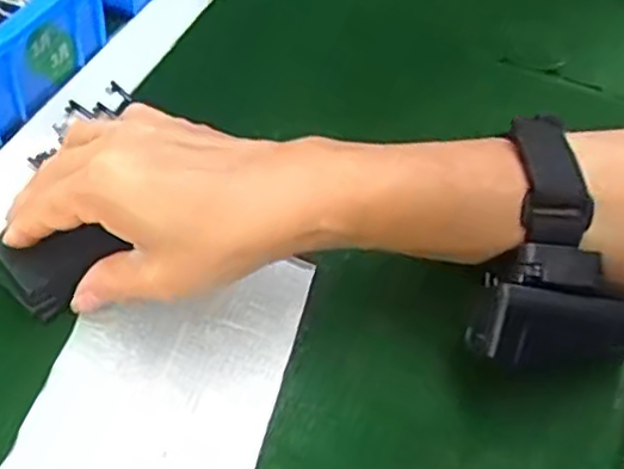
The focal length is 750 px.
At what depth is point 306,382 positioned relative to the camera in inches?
12.87

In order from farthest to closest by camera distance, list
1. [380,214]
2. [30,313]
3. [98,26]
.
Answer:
1. [98,26]
2. [30,313]
3. [380,214]

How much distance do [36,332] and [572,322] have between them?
0.746 feet

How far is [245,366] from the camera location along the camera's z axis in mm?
329

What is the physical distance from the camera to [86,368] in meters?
0.32

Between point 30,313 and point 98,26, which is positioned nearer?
point 30,313

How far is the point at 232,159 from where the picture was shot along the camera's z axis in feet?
0.95

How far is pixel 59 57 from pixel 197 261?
0.22m

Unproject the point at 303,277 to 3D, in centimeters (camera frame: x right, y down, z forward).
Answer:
(-0.4, 2.1, 35.8)

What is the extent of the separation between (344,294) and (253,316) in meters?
0.04

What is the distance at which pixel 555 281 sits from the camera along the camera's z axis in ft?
1.01

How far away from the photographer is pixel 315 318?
0.35 m

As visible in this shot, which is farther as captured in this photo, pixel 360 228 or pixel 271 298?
pixel 271 298

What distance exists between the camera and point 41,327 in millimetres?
331

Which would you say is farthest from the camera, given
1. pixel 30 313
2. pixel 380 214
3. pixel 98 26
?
pixel 98 26

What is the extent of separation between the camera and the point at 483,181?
31.2 centimetres

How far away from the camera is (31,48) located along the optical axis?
417 mm

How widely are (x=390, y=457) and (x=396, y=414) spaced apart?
0.02 m

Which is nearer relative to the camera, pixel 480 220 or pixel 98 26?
pixel 480 220

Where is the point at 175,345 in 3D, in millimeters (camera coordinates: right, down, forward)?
(-62, 50, 335)

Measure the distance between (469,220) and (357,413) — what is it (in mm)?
93

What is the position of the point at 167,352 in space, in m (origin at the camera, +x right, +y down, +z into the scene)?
(-0.065, 0.053, 0.331)
